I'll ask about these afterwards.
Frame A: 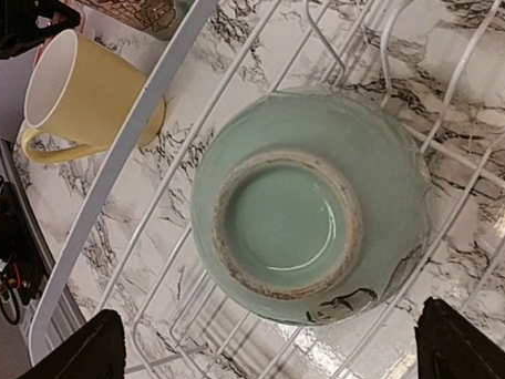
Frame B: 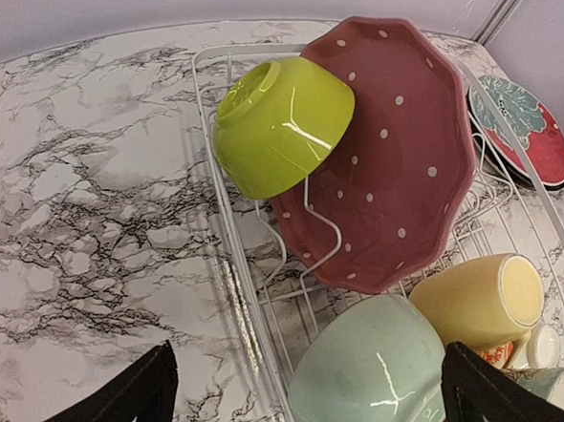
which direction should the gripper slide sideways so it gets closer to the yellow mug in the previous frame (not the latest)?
left
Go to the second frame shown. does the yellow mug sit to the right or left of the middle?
right
